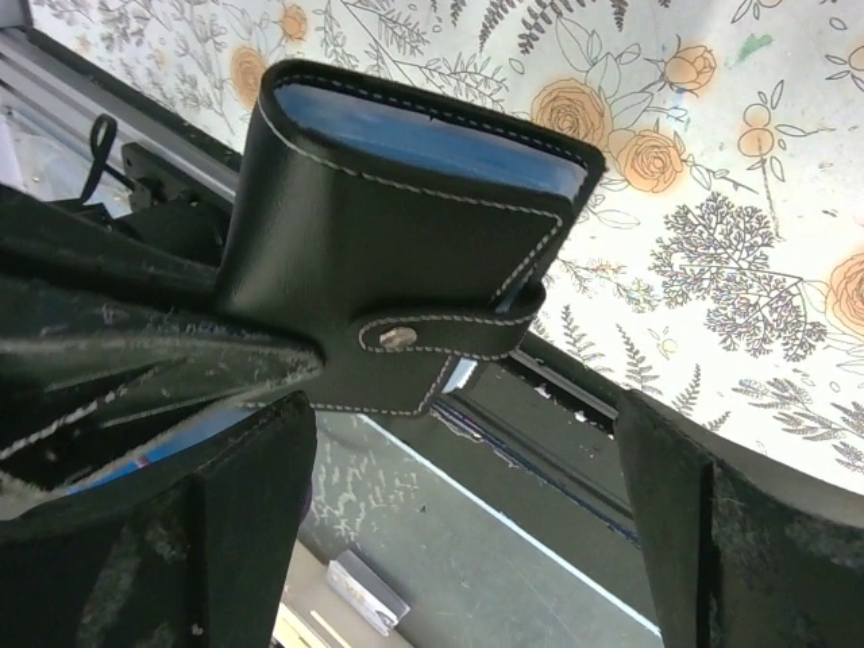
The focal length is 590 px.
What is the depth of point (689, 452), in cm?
10.1
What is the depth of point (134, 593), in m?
0.070
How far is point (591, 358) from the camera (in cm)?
31.7
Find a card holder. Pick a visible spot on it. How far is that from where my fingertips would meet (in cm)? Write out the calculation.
Where the fingertips would meet: pixel (465, 402), depth ~ 14.9 cm
Card holder: pixel (413, 196), depth ~ 12.1 cm
Ahead = object depth - fingertip depth = 12.1 - 14.9 = -2.8 cm
Right of the fingertips ~ -1.1 cm
Down from the fingertips ~ -4.6 cm
Straight-line distance = sqrt(ahead**2 + right**2 + down**2) = sqrt((-2.8)**2 + (-1.1)**2 + (-4.6)**2) = 5.5 cm
